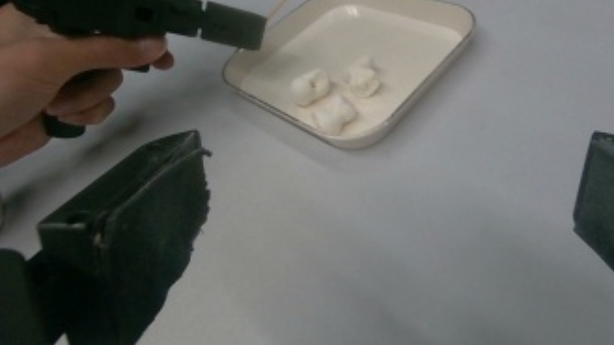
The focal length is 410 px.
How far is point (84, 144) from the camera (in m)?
0.309
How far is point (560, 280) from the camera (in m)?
0.174
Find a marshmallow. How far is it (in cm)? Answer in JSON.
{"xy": [312, 84], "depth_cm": 27.6}
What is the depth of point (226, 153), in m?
0.270
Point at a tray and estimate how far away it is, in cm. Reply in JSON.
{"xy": [359, 21], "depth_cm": 34.7}
